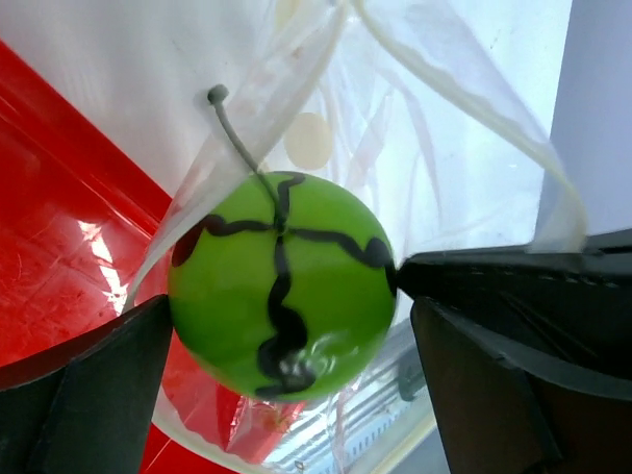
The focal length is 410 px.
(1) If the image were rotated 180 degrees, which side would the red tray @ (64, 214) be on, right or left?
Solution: right
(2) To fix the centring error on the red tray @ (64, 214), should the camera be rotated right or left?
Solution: left
